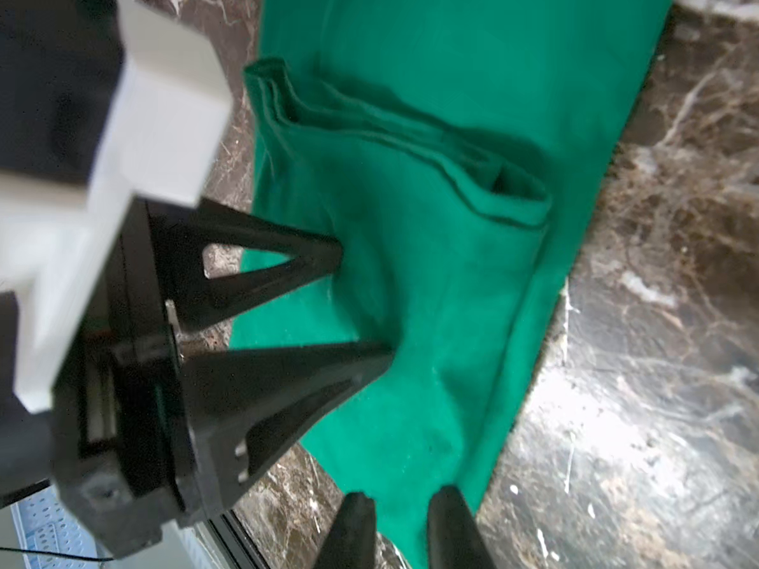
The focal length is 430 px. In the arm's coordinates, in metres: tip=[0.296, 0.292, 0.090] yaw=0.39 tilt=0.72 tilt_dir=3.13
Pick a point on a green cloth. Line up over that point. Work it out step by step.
Green cloth: pixel (463, 13)
Going straight down, the gripper lands at: (541, 380)
Error right in the picture ≈ -0.029 m
Error up in the picture ≈ 0.116 m
Picture right, in the arm's axes = (cos(yaw), sin(yaw)) = (cos(0.39), sin(0.39)) = (0.925, 0.380)
Picture up, in the arm's axes = (-sin(yaw), cos(yaw)) = (-0.380, 0.925)
Move = error right × picture right + error up × picture up = -0.029 × (0.925, 0.380) + 0.116 × (-0.380, 0.925) = (-0.071, 0.096) m
New position = tip + move = (0.296, 0.292) + (-0.071, 0.096) = (0.225, 0.388) m
Length of the move = √((-0.071)² + 0.096²) = 0.119 m
Lined up to begin with (within 0.02 m)? 0.119 ≥ 0.02, so no
